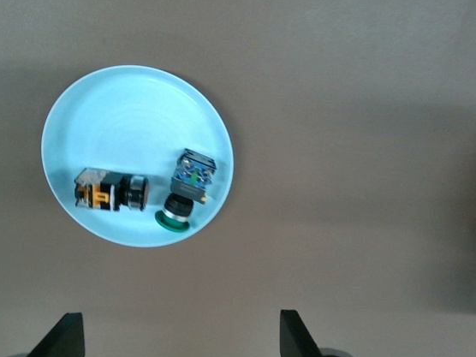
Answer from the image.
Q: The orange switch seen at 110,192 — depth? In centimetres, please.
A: The orange switch seen at 110,192 sits about 31.4 cm away.
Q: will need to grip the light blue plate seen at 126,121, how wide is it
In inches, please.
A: Probably around 7.3 in.
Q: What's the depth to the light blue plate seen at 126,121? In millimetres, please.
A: Looks like 322 mm.
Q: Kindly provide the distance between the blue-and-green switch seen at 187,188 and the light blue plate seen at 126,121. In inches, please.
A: About 3.5 in.
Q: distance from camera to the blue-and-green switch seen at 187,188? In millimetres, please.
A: Approximately 319 mm.
